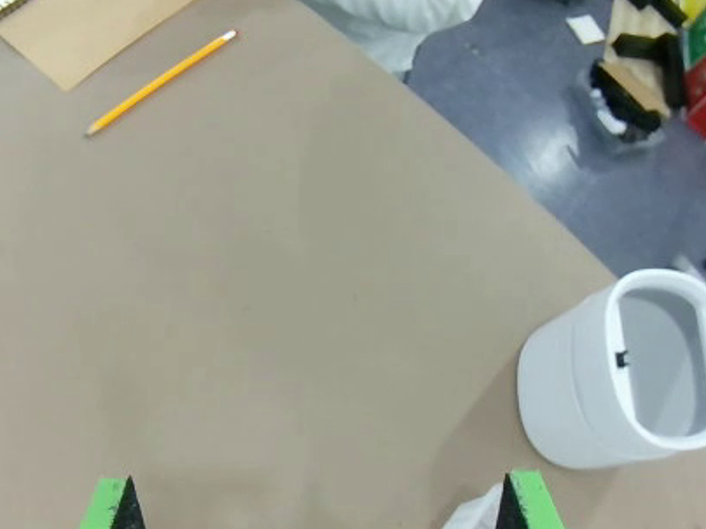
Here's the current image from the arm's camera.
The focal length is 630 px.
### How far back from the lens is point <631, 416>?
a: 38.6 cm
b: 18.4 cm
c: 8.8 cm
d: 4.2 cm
a: 38.6 cm

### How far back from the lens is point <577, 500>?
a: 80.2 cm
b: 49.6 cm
b: 49.6 cm

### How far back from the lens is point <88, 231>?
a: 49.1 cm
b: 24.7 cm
a: 49.1 cm

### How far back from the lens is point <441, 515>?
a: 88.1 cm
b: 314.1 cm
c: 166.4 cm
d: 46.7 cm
d: 46.7 cm

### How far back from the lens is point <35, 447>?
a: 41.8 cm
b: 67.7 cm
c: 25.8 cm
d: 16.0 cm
a: 41.8 cm

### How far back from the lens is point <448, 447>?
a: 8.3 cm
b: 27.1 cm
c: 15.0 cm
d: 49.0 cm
d: 49.0 cm

